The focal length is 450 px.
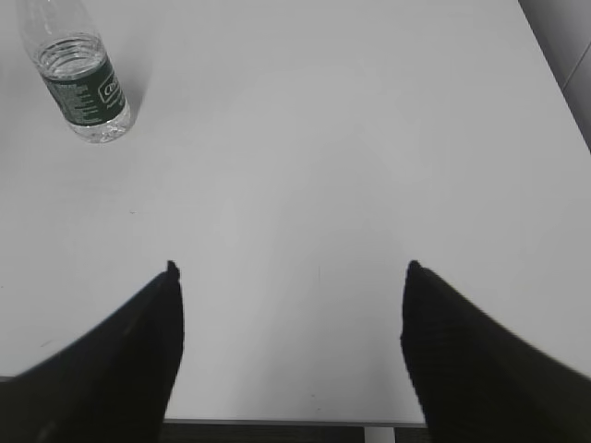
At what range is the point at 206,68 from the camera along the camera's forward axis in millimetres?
517

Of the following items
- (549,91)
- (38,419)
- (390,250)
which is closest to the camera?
(38,419)

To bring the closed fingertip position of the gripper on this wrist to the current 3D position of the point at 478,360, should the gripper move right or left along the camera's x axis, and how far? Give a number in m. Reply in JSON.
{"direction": "right", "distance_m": 0.033}

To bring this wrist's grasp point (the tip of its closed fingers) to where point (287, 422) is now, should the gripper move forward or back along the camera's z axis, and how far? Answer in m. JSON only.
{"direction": "forward", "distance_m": 0.186}

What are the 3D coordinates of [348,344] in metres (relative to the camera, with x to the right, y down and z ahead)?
(0.038, 0.103, 0.335)

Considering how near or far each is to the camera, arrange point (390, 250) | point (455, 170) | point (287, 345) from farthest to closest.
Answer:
point (455, 170)
point (390, 250)
point (287, 345)

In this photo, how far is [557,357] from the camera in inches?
13.04

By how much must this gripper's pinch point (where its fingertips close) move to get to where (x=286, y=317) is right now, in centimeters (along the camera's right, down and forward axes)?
(-0.7, 6.1, 22.6)

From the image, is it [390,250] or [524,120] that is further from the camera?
[524,120]

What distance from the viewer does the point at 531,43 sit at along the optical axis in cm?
55.1

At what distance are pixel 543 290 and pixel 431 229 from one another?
0.097m

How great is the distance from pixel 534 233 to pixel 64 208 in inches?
16.17

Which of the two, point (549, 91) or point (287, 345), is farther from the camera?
point (549, 91)

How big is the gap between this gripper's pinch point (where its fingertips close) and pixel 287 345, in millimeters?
227

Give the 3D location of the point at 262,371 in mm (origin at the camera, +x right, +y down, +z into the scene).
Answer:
(-25, 119, 323)

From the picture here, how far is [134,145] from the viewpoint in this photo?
0.448 m

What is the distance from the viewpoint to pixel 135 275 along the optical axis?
1.199 feet

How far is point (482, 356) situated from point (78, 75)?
39.6 centimetres

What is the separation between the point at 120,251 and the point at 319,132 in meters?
0.219

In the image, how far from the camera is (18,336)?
1.102 ft

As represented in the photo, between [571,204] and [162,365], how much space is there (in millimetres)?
416

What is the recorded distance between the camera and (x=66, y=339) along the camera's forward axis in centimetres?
33.5

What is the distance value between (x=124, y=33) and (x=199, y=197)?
273 millimetres

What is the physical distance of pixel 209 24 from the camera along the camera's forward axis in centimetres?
56.7

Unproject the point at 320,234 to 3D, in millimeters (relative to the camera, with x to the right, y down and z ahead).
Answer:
(20, 26, 390)

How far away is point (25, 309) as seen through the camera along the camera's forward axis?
348mm

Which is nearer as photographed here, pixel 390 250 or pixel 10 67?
pixel 390 250
